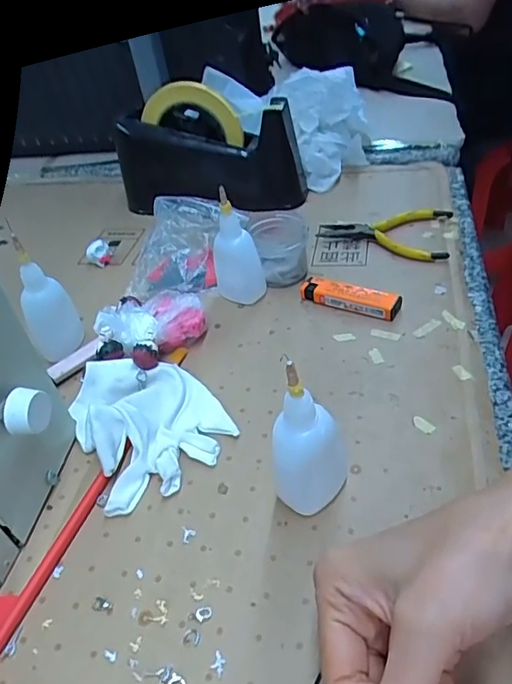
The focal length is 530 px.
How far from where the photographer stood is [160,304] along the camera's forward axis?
43.5 centimetres

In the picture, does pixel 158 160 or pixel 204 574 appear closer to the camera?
pixel 204 574

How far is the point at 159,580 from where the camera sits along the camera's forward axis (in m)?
0.28

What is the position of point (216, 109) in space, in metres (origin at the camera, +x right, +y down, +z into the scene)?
(-0.042, -0.248, 0.562)

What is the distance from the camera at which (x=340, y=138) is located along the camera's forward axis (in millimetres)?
654

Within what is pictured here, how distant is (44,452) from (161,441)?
7.8cm

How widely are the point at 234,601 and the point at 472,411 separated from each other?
0.619 feet

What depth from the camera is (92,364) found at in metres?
0.39

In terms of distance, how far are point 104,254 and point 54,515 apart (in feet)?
0.98

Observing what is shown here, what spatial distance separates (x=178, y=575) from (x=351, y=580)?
112 mm

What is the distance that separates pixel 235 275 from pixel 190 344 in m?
0.07

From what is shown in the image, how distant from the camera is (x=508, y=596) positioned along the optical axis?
7.36 inches

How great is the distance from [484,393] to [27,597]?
0.996ft

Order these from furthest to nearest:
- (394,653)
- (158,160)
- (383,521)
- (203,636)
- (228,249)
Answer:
(158,160), (228,249), (383,521), (203,636), (394,653)

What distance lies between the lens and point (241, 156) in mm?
572

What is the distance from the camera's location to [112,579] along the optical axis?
0.29 metres

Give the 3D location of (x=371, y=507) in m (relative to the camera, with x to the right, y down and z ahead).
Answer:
(0.065, 0.093, 0.297)

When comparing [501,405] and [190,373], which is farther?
[190,373]

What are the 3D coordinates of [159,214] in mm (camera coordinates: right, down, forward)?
(-100, -132, 544)

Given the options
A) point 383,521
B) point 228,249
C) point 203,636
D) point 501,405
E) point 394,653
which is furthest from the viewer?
point 228,249

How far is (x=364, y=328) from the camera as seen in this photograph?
0.41 m

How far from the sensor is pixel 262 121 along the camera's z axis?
1.845 feet

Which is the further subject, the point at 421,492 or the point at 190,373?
the point at 190,373
